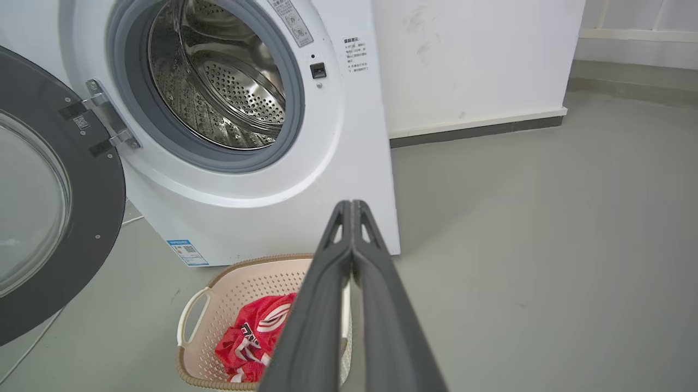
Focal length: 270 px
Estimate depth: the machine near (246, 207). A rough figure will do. Roughly 600 mm from the viewpoint.
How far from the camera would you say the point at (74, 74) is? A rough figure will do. It's about 454 mm away.
